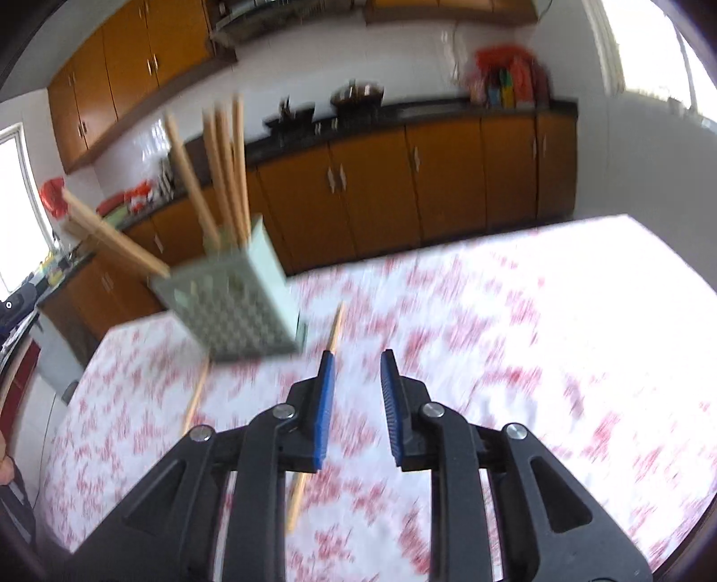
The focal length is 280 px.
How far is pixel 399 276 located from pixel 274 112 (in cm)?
170.8

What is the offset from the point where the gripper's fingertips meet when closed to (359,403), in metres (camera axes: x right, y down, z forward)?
(0.001, 0.064, 0.106)

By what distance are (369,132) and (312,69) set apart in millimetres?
783

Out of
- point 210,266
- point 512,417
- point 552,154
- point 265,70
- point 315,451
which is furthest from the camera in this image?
point 265,70

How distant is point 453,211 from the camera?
141.7 centimetres

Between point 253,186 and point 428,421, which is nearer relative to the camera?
point 428,421

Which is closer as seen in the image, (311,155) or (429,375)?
(429,375)

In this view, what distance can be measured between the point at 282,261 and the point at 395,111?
1228 mm

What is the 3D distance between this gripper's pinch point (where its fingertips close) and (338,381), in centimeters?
14.2

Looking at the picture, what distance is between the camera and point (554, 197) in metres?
1.349

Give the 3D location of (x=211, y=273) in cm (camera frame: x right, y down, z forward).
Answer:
(-13.1, -1.7, 22.3)

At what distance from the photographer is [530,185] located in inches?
51.40

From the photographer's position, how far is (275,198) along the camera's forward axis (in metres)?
1.305

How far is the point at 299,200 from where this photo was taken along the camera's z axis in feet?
4.352

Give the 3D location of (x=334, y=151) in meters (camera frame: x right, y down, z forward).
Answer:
(-0.107, -0.671, 1.190)

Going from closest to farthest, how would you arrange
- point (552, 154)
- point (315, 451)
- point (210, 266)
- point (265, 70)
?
point (315, 451) < point (210, 266) < point (552, 154) < point (265, 70)

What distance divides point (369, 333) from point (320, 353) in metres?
0.059

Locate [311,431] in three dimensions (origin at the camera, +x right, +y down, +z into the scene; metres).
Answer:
(-0.014, 0.041, 0.073)

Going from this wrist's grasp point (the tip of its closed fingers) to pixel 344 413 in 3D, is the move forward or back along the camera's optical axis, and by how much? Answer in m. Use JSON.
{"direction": "forward", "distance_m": 0.101}

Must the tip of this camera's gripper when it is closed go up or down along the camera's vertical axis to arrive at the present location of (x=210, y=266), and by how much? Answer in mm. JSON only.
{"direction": "up", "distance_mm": 59}

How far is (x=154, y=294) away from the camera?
5.258 ft

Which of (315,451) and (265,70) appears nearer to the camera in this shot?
(315,451)

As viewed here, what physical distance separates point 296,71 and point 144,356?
1.811m

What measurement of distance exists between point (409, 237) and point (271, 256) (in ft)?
4.332

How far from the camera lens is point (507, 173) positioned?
1272 mm

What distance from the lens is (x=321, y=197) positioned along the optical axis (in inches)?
52.27

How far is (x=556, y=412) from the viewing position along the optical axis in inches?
6.76
